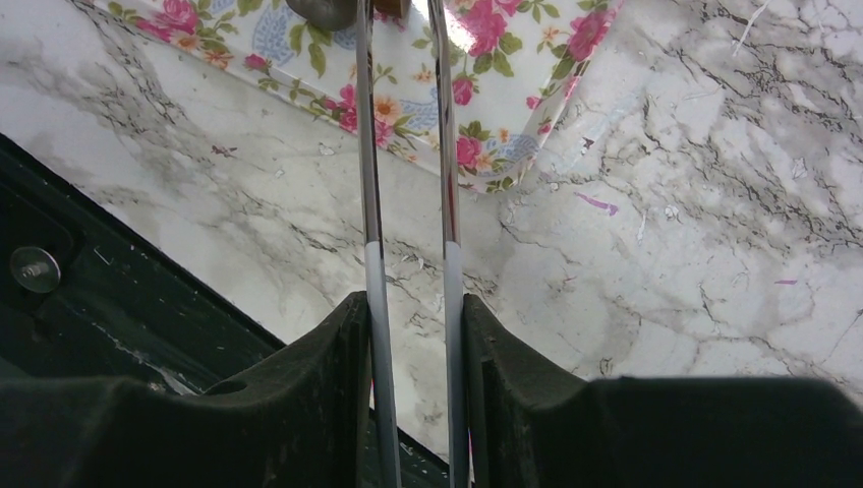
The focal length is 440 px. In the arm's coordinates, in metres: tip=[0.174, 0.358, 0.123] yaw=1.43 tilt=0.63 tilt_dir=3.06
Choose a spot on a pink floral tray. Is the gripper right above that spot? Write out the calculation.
Pink floral tray: pixel (525, 41)
Spot straight below the gripper: (434, 233)
Offset right in the picture: about 0.047 m
Offset up in the picture: about 0.100 m
Picture right, in the arm's axes = (cos(yaw), sin(yaw)) = (cos(1.43), sin(1.43)) = (0.140, 0.990)
Picture up, in the arm's axes = (-sin(yaw), cos(yaw)) = (-0.990, 0.140)
Move = offset right * picture right + offset up * picture up = 0.047 * (0.140, 0.990) + 0.100 * (-0.990, 0.140) = (-0.092, 0.061) m
Target = tip + move = (0.174, 0.358) + (-0.092, 0.061) = (0.082, 0.419) m
Distance to move = sqrt((-0.092)^2 + 0.061^2) = 0.110 m
Lined up (within 0.02 m)? 0.110 >= 0.02, so no
